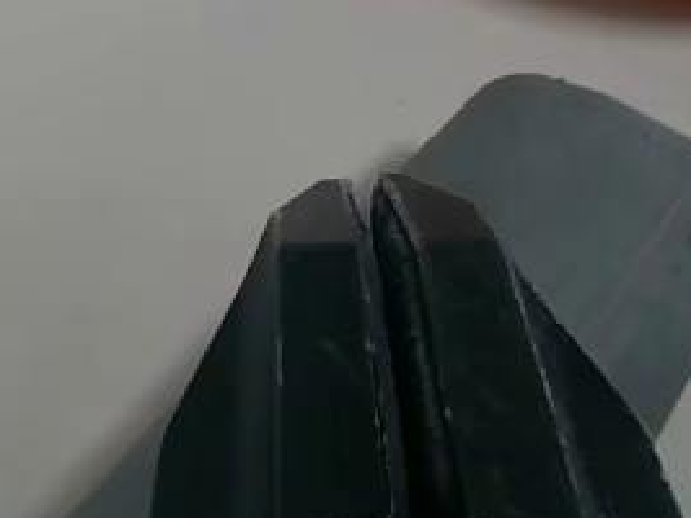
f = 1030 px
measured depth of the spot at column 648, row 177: 19 cm
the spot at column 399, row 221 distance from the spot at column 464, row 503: 3 cm
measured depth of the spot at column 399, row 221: 8 cm
